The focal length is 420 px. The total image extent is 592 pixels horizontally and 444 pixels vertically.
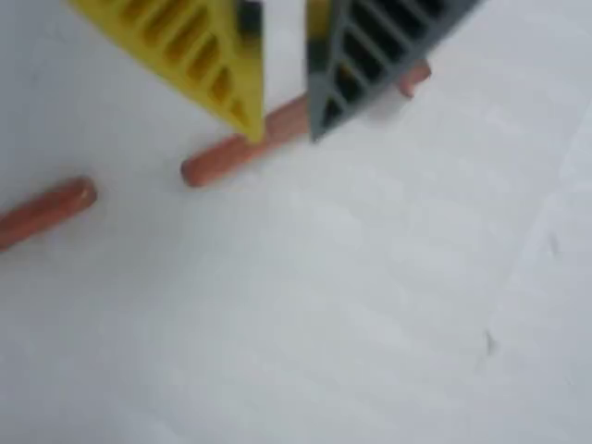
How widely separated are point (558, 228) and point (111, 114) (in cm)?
28.6

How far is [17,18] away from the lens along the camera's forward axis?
0.271m

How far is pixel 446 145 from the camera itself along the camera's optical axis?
0.883 feet

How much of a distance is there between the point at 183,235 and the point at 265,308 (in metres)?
0.066

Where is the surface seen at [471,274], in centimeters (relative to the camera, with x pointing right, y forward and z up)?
(10.9, 24.8, -3.4)

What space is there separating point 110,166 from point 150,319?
98 mm

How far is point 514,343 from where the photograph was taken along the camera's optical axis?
0.239 metres

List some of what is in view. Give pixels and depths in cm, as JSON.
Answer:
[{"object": "orange bolt", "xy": [227, 157], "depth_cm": 23.8}]

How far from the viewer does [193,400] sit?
0.748 feet

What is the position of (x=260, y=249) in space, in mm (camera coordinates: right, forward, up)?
(-15, 250, -19)

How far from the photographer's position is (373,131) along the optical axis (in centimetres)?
27.1

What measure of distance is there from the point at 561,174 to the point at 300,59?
182mm

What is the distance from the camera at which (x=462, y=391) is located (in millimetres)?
231

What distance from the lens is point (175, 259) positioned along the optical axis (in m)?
0.249

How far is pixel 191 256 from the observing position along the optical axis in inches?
9.81
